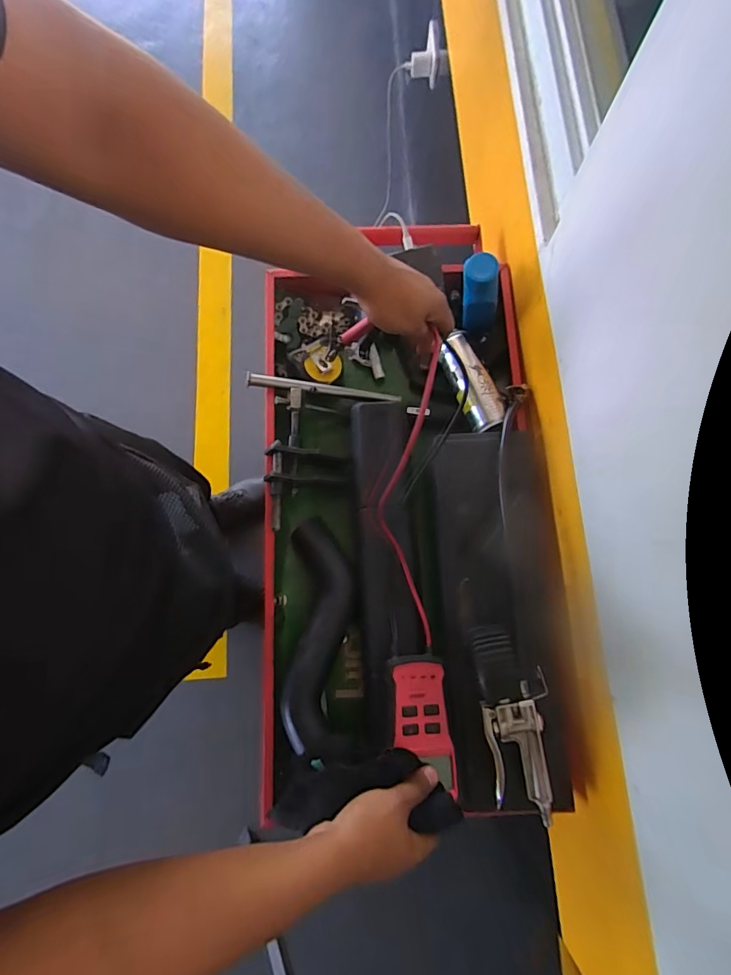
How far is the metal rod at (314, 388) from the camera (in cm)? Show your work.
Edges: (246, 379), (400, 400)
Real span across the view ≈ 21.1 cm
Apparent span = √((400 − 246)² + (400 − 379)²) = 155 px
Focal length ≈ 480 px
Depth = focal length × real span ÷ apparent span = 480 × 21.1 ÷ 155 = 65.3 cm
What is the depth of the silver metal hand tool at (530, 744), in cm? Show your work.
Edges: (526, 682), (546, 826)
Real span across the view ≈ 15.2 cm
Apparent span = √((546 − 526)² + (826 − 682)²) = 145 px
Depth = focal length × real span ÷ apparent span = 480 × 15.2 ÷ 145 = 50.3 cm
